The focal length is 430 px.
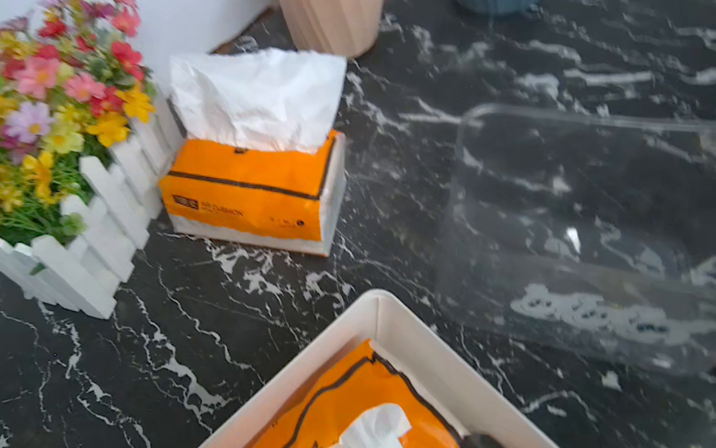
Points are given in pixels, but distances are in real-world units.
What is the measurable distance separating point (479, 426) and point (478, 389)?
2.9 cm

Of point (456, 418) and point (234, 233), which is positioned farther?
point (234, 233)

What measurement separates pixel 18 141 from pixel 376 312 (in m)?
0.268

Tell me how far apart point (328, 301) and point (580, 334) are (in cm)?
17.5

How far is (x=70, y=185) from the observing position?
29.4 centimetres

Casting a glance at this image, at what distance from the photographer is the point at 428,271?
392 millimetres

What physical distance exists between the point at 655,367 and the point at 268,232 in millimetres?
283

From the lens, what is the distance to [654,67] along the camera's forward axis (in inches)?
20.18

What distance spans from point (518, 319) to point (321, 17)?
0.344 meters

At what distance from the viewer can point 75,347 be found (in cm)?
34.6

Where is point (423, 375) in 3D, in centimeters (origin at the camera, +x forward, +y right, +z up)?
(29.3, 3.7, -9.0)

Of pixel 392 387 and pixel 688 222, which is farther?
pixel 688 222

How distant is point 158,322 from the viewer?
0.360 meters

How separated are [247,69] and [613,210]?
327 mm

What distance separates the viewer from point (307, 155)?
13.97 inches

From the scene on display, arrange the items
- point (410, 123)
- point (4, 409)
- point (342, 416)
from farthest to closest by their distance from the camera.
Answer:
point (410, 123) > point (4, 409) > point (342, 416)

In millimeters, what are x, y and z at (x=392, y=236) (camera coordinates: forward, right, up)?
(408, 26, -10)

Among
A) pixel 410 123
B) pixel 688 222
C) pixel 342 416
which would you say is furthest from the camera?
pixel 410 123

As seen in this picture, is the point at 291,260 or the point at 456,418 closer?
the point at 456,418

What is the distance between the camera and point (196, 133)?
356mm

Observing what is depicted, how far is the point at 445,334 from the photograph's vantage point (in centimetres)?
36.3

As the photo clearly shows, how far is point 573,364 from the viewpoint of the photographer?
356 mm

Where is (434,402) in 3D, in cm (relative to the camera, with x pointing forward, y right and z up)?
(29.2, 4.4, -10.5)
